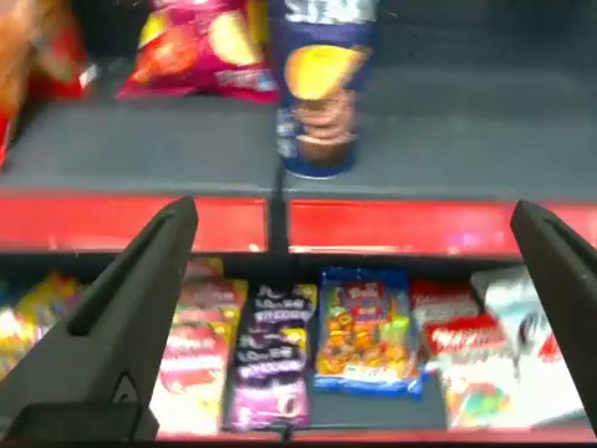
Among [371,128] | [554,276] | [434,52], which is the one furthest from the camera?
[434,52]

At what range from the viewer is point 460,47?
0.519 metres

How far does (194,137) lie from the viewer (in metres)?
0.373

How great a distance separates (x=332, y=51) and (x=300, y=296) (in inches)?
20.41

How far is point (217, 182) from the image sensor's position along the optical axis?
0.309 meters

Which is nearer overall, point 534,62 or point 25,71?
point 25,71

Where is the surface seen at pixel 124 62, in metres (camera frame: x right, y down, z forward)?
(-0.211, -0.197, 0.515)

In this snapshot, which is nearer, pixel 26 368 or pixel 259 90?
pixel 26 368

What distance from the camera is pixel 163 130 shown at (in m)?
0.384

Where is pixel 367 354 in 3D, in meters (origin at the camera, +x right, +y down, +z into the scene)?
(0.108, 0.202, 0.617)

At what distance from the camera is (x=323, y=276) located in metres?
0.718

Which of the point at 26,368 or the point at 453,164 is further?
the point at 453,164

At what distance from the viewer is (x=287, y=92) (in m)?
0.285

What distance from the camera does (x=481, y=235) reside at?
0.967 feet

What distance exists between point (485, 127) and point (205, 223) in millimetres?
283

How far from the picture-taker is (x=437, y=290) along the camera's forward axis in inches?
28.99

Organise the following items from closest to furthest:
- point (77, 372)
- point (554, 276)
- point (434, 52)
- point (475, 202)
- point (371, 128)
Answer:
point (77, 372)
point (554, 276)
point (475, 202)
point (371, 128)
point (434, 52)

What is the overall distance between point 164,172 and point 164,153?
0.105ft

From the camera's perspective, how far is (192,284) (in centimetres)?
74.9

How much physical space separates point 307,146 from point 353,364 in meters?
0.415

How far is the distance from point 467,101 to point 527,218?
375 millimetres

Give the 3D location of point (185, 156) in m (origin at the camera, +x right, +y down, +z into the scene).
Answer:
(-0.092, -0.055, 0.342)

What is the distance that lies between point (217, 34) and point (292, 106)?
0.175 meters
